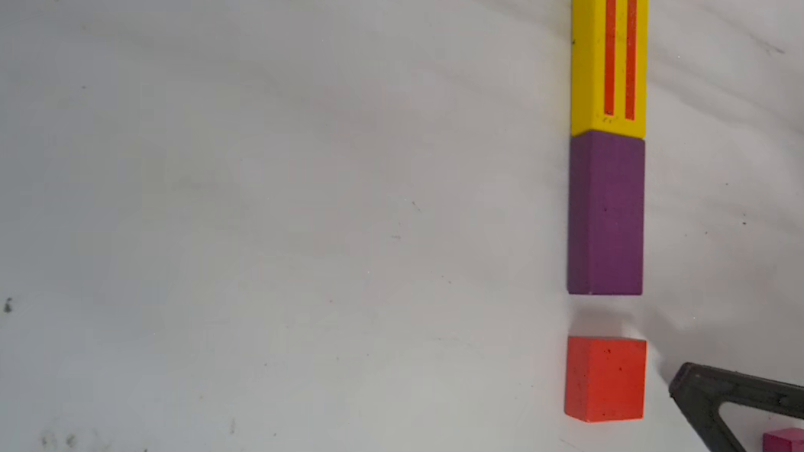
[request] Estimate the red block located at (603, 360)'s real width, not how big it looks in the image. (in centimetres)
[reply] 3.2 centimetres.
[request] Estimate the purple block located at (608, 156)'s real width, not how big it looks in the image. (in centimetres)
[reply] 3.0 centimetres.
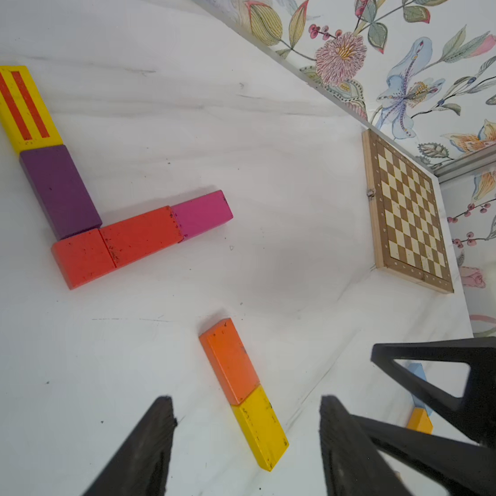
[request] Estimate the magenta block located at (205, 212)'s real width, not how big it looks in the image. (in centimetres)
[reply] 2.9 centimetres.
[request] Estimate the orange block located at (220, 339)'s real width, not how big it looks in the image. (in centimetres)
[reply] 3.0 centimetres.
